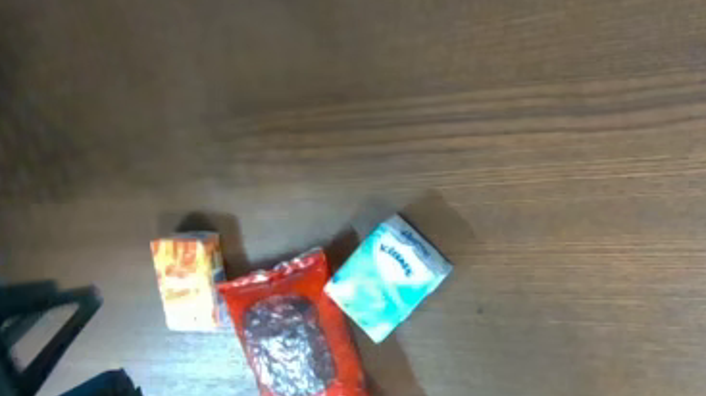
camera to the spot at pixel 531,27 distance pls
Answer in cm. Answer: It's about 34.6 centimeters away.
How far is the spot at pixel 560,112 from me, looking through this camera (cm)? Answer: That's 34.8 centimeters.
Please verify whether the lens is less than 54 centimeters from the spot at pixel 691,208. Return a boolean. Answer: true
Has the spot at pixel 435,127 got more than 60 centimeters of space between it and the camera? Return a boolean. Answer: false
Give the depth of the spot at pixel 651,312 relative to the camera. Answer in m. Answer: Somewhere near 0.347 meters.
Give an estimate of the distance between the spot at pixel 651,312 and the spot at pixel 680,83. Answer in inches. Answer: Approximately 5.2 inches.
